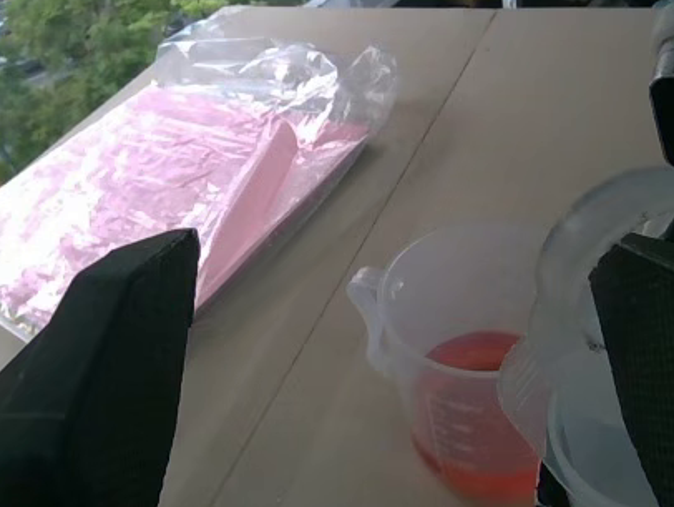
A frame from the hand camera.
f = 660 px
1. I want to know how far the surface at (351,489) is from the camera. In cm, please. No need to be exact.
32 cm
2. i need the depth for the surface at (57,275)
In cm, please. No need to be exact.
47 cm
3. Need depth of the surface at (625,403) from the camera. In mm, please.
94 mm
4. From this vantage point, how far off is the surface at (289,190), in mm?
493 mm
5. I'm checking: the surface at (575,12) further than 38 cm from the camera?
yes
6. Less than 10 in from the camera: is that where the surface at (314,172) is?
no
